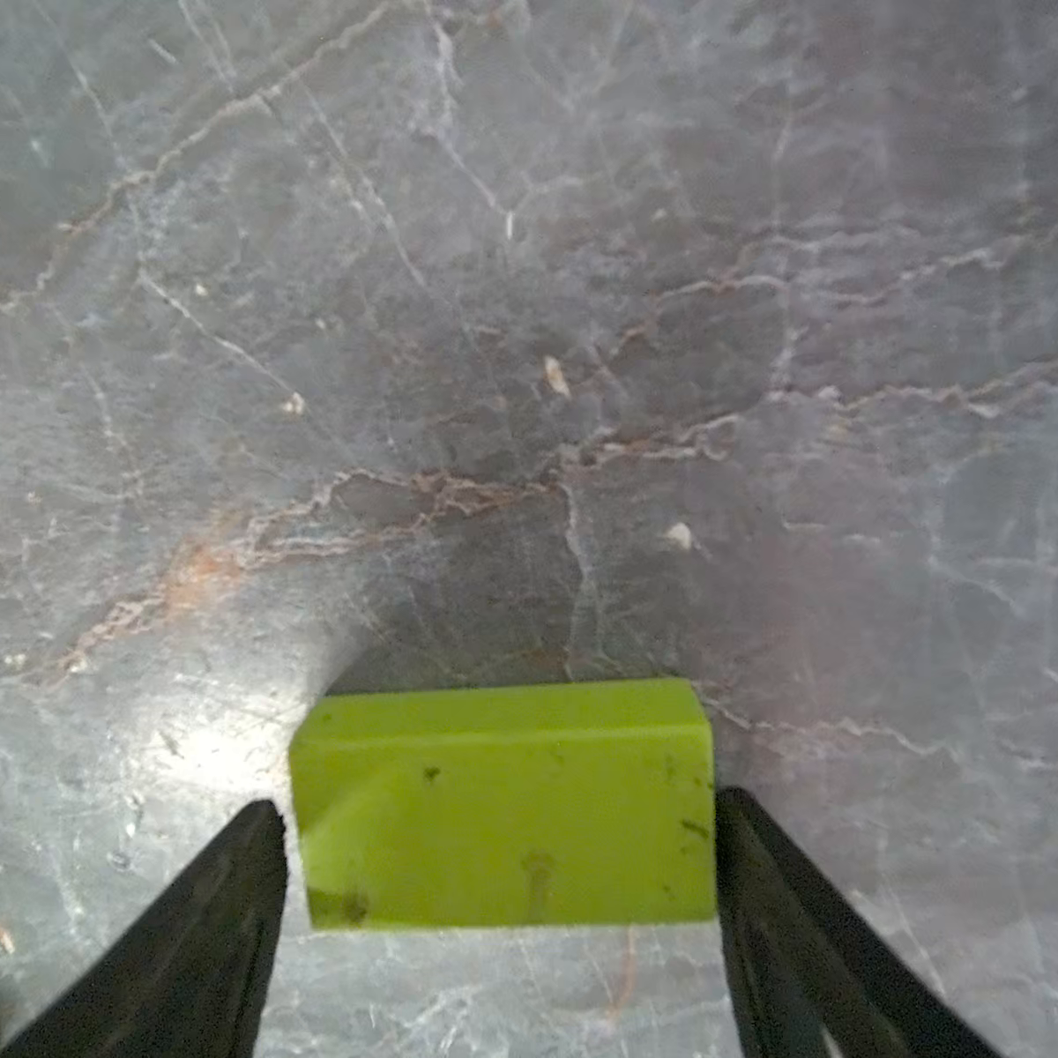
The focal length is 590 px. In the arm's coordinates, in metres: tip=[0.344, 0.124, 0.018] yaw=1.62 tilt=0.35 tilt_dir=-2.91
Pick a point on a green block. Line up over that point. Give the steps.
Green block: at (517, 806)
Going straight down, the gripper lands at: (497, 850)
Offset right in the picture ≈ 0.003 m
Offset up in the picture ≈ 0.013 m
Picture right, in the arm's axes = (cos(yaw), sin(yaw)) = (cos(1.62), sin(1.62)) = (-0.049, 0.999)
Picture up, in the arm's axes = (-sin(yaw), cos(yaw)) = (-0.999, -0.049)
Move = offset right × picture right + offset up × picture up = 0.003 × (-0.049, 0.999) + 0.013 × (-0.999, -0.049) = (-0.013, 0.002) m
Goal = tip + move = (0.344, 0.124) + (-0.013, 0.002) = (0.331, 0.126) m
Length of the move = √((-0.013)² + 0.002²) = 0.013 m
Already lined up (within 0.02 m)? 0.013 < 0.02, so yes
